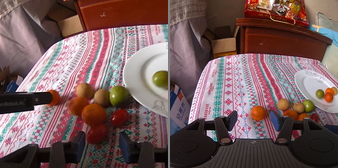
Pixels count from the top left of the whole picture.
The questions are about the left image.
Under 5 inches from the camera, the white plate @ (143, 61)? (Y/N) N
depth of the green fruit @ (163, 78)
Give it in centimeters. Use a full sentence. The range from the camera to the green fruit @ (163, 78) is 19.0 centimeters.
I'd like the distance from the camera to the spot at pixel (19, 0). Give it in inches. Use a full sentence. Measured from the camera, the spot at pixel (19, 0) is 18.7 inches away.
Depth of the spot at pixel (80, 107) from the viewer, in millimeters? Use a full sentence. The spot at pixel (80, 107) is at a depth of 213 millimeters.
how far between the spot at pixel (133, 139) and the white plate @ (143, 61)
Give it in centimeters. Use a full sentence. The spot at pixel (133, 139) and the white plate @ (143, 61) sit about 15.9 centimeters from each other.
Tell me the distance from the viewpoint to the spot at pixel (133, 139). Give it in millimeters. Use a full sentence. Measured from the camera, the spot at pixel (133, 139) is 164 millimeters away.
